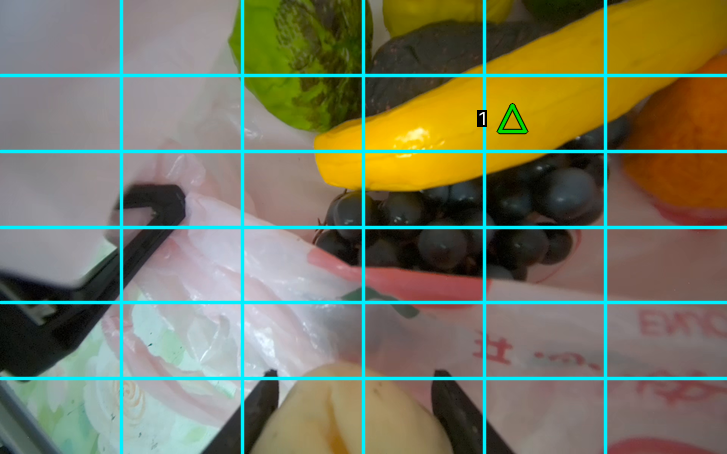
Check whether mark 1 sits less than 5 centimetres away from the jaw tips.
no
